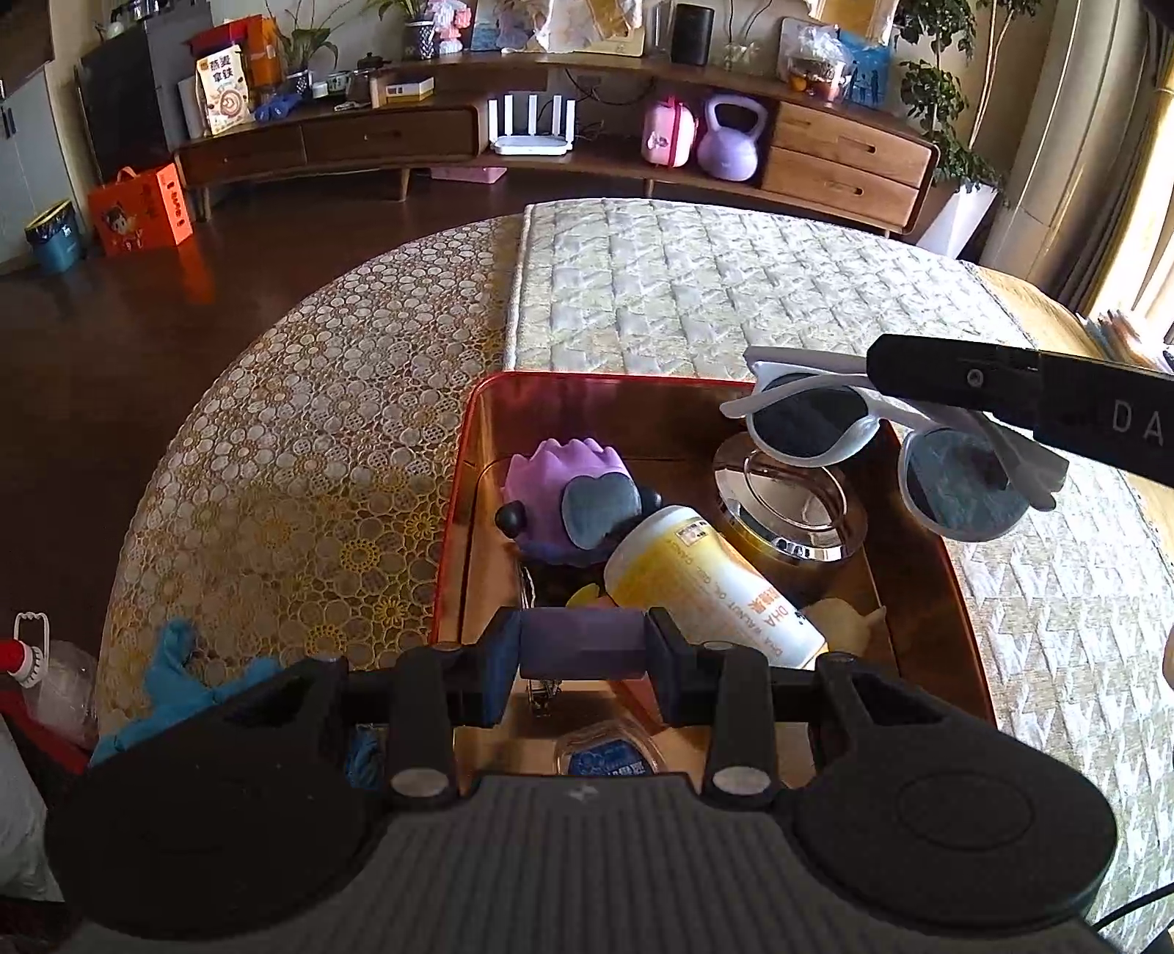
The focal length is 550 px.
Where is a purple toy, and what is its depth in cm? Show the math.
Location: (572, 494)
Opposite edges: (519, 547), (616, 453)
Size in pixels = √((616 - 519)² + (547 - 453)²) = 135 px
Physical size ≈ 5.0 cm
Distance = focal length × physical size / size in pixels = 550 × 5.0 / 135 = 20.4 cm
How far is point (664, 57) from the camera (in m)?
1.318
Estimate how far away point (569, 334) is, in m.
0.338
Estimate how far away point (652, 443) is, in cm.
25.0
